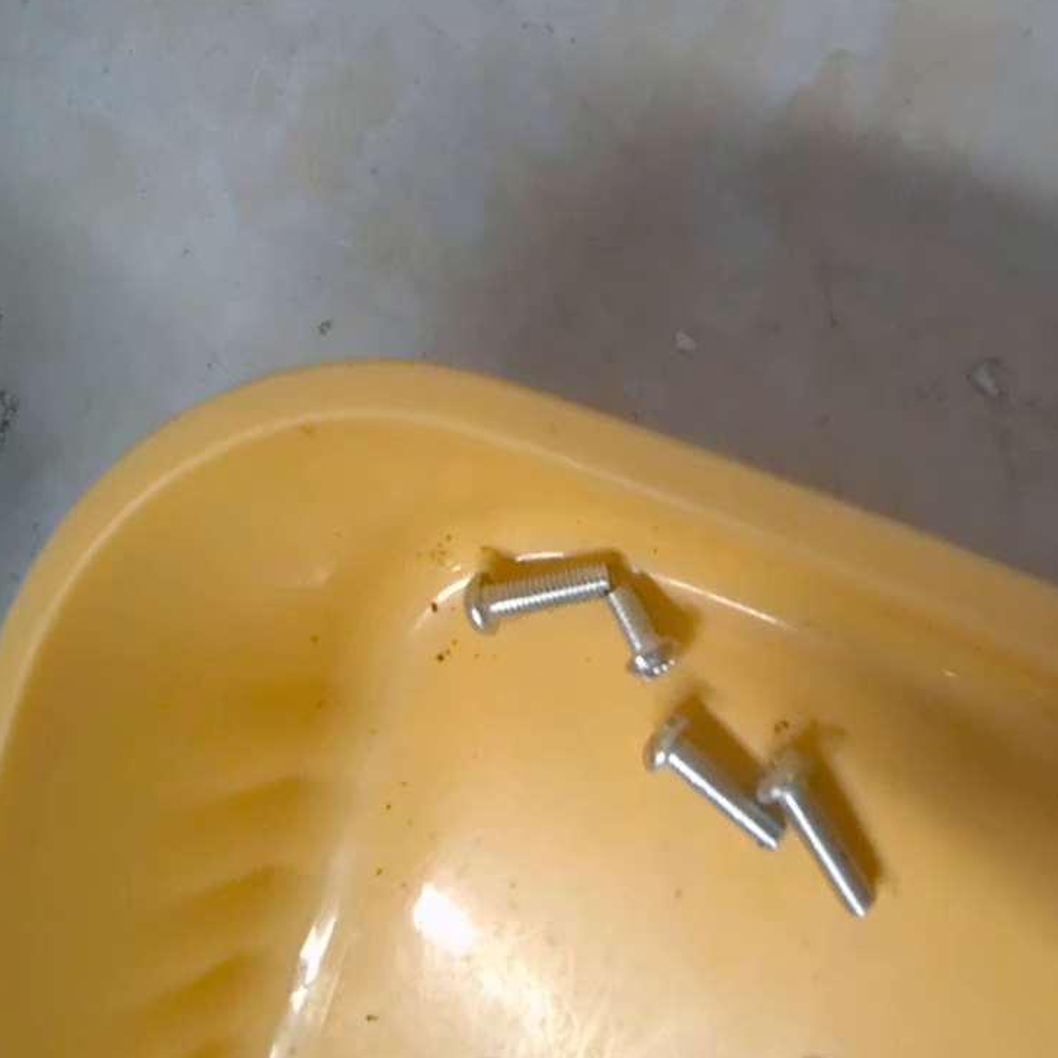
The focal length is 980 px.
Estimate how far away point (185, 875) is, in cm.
14.4
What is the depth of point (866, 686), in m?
0.145
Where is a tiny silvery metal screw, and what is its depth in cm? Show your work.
Position in the image: (669, 756)
Edge pixels: (656, 731), (765, 848)
Apparent size = √((765 - 656)² + (848 - 731)²) = 160 px
Physical size ≈ 2.3 cm
Distance = focal length × physical size / apparent size = 980 × 2.3 / 160 = 14.1 cm
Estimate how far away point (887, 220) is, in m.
0.145
